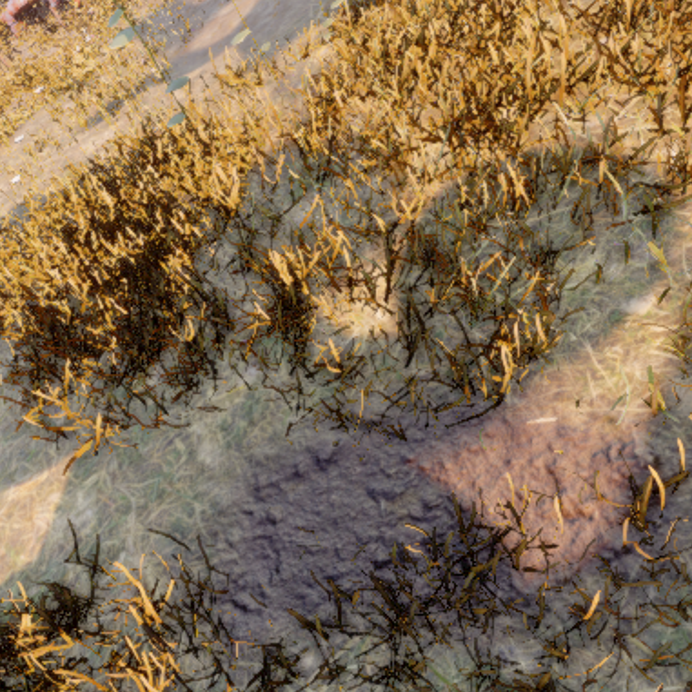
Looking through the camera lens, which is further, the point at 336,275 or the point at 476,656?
the point at 336,275

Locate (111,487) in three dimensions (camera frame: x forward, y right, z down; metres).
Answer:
(5.05, -2.15, 1.31)

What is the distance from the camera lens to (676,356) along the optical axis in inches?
158

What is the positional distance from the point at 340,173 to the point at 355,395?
275 cm

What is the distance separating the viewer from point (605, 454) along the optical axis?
148 inches

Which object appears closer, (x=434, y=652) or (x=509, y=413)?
(x=434, y=652)

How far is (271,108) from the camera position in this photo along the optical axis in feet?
23.7

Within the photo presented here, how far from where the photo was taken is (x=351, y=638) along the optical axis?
3.49 meters

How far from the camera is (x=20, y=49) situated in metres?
17.4

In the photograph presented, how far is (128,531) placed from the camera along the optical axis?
4.68m

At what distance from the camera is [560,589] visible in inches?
130

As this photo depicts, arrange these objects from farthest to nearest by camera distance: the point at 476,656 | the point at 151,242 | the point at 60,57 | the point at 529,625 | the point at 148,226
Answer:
the point at 60,57
the point at 148,226
the point at 151,242
the point at 529,625
the point at 476,656

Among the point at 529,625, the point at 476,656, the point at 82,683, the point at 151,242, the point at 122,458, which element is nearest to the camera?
the point at 476,656

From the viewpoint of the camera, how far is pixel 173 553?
4.40 m

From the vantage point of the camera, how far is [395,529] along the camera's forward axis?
12.9 feet

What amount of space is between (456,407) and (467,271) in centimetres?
114

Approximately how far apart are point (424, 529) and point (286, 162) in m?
4.71

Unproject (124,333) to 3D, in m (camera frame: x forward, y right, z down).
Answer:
(5.79, -2.25, -0.10)

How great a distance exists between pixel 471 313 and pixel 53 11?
666 inches

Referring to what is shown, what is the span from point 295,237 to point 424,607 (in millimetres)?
4021

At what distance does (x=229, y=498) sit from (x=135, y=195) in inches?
183

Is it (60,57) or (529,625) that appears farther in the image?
(60,57)

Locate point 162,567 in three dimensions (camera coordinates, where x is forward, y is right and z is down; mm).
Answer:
(4347, -1469, 1779)
